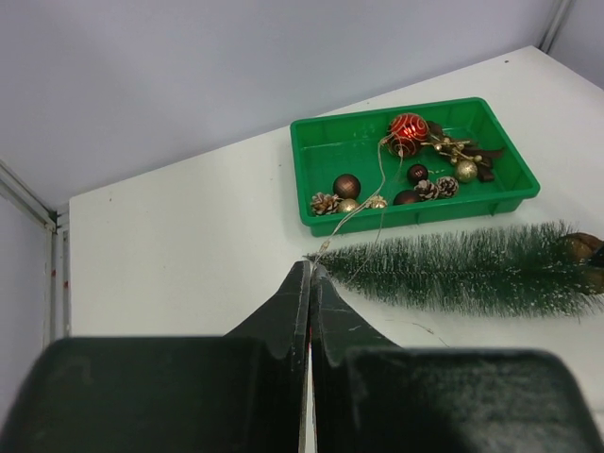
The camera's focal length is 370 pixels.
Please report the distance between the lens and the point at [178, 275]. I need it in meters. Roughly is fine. Around 0.59 meters
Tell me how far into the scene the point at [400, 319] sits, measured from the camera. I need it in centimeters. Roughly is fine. Around 52 centimeters
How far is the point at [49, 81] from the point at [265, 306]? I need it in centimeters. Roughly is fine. Around 65 centimeters
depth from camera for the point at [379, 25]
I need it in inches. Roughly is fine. Around 28 inches
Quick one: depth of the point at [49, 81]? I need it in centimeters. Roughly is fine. Around 56 centimeters
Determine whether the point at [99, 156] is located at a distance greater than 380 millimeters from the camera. Yes
